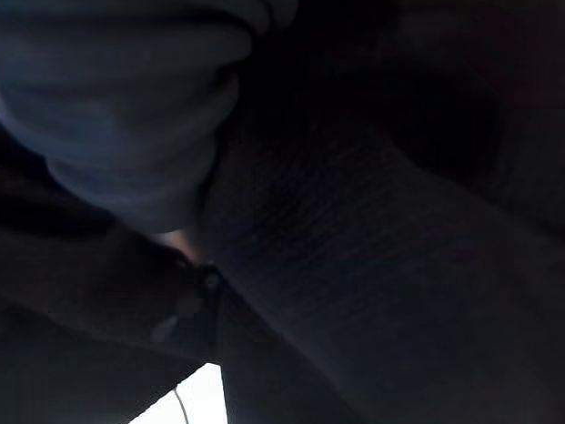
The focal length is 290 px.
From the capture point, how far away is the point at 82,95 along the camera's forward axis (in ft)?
0.141

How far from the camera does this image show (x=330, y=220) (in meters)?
0.058

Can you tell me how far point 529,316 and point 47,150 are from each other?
0.313 ft

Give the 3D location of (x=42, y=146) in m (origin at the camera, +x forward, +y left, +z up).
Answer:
(0.049, 0.042, 0.012)

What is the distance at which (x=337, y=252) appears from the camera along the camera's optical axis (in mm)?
59

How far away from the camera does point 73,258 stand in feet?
0.222

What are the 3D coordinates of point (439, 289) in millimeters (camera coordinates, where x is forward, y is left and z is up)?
(56, -30, -15)

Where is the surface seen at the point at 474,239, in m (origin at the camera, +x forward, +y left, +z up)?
(0.058, -0.037, -0.005)

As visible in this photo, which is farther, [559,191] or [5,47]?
[559,191]

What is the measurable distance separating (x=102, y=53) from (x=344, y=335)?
0.212 feet

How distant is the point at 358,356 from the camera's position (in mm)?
60

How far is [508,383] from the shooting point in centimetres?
5.5

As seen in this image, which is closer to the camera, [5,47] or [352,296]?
[5,47]

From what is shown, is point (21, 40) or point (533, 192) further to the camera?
point (533, 192)

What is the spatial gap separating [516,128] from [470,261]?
2.7 centimetres

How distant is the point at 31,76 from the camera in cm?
4.1

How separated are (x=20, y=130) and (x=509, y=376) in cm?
9.9

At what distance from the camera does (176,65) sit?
45 mm

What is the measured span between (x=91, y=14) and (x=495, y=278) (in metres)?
0.080

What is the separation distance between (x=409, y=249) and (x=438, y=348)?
2.0cm

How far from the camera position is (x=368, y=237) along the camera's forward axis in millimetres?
57
